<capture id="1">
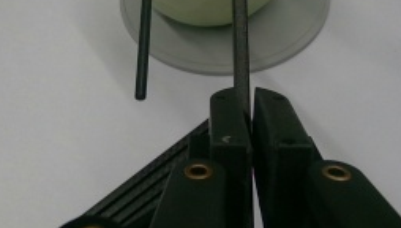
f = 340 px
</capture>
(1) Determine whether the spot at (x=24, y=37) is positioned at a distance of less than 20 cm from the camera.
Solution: no
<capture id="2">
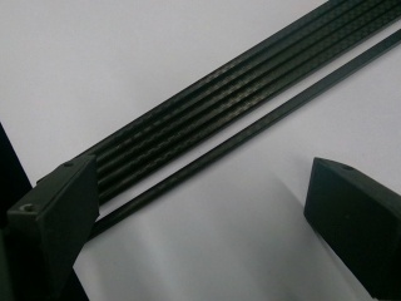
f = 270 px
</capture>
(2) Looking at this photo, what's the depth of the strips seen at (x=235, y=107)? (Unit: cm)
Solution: 12.6 cm
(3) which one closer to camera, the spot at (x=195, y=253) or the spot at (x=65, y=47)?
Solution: the spot at (x=195, y=253)
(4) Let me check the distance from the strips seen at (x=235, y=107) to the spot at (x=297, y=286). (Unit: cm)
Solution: 7.5 cm
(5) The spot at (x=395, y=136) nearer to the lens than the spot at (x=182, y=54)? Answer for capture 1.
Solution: yes
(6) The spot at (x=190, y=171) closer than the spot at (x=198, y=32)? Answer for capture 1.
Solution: yes
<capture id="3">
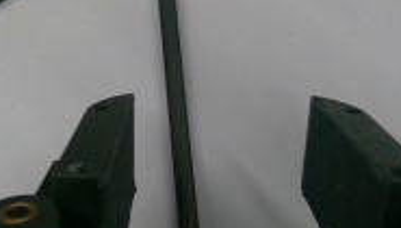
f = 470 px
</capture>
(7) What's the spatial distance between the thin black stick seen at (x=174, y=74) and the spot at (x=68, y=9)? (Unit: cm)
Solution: 4.3 cm
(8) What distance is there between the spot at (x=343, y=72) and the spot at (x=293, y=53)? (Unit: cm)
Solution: 1.6 cm
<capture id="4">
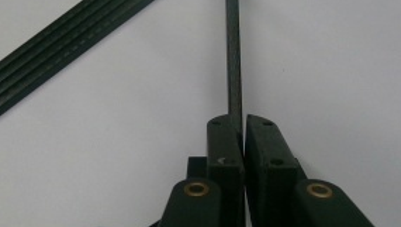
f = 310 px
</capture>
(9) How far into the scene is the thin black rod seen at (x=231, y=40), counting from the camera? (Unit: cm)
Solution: 12.8 cm
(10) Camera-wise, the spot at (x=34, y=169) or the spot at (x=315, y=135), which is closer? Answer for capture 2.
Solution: the spot at (x=34, y=169)
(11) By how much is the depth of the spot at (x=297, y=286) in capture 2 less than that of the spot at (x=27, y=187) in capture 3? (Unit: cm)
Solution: 2.6 cm
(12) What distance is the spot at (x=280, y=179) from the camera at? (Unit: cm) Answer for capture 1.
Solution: 7.4 cm
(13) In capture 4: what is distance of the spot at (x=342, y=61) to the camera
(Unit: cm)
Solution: 14.4 cm
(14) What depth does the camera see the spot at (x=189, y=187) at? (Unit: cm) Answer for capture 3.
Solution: 12.6 cm
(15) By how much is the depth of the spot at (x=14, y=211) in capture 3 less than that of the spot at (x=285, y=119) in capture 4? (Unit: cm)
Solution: 6.7 cm
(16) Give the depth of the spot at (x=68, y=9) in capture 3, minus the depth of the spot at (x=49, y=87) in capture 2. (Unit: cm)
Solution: 2.1 cm
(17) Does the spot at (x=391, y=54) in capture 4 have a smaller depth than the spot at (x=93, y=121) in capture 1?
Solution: yes
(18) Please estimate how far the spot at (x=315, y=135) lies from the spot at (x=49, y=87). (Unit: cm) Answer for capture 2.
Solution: 12.7 cm
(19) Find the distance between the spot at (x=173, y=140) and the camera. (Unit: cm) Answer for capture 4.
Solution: 13.4 cm
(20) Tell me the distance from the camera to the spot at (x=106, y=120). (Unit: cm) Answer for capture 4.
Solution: 14.0 cm
